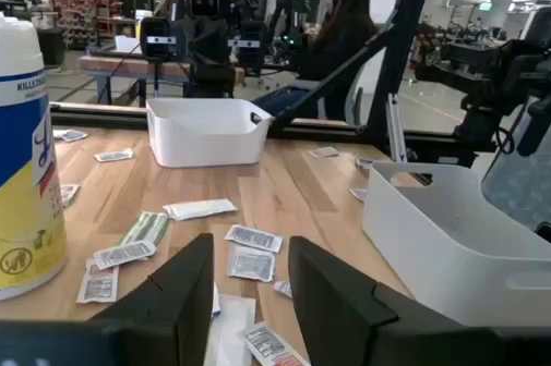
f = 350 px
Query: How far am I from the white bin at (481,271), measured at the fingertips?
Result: 251 mm
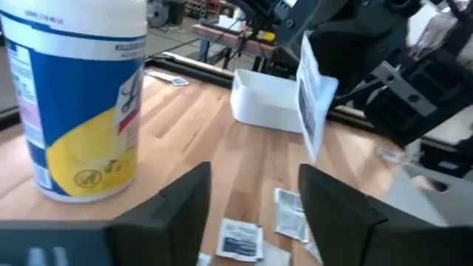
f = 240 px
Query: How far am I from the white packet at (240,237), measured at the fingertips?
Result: 194 mm
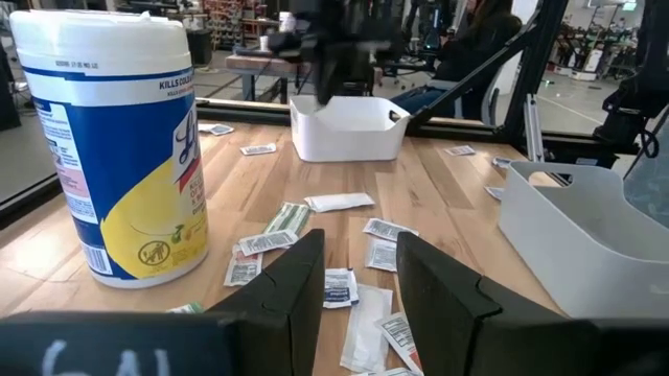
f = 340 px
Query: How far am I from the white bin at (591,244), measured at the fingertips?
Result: 253 mm
